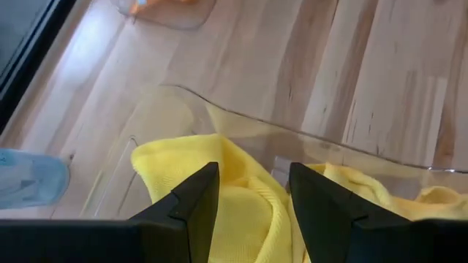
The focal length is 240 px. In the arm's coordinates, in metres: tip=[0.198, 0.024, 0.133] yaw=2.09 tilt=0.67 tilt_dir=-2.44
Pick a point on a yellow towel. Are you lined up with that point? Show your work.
Yellow towel: pixel (241, 197)
Where the gripper would land if lowered vertically: (263, 189)
Offset right in the image ≈ -0.018 m
Offset up in the image ≈ -0.007 m
Image right, in the arm's axes = (cos(yaw), sin(yaw)) = (cos(2.09), sin(2.09)) = (-0.496, 0.868)
Image up, in the arm's axes = (-sin(yaw), cos(yaw)) = (-0.868, -0.496)
Move = offset right · image right + offset up · image up = -0.018 · (-0.496, 0.868) + (-0.007) · (-0.868, -0.496) = (0.015, -0.012) m
Goal = tip + move = (0.198, 0.024) + (0.015, -0.012) = (0.213, 0.012) m
Length of the move = √(0.015² + (-0.012)²) = 0.019 m
Lined up (within 0.02 m)? 0.019 < 0.02, so yes
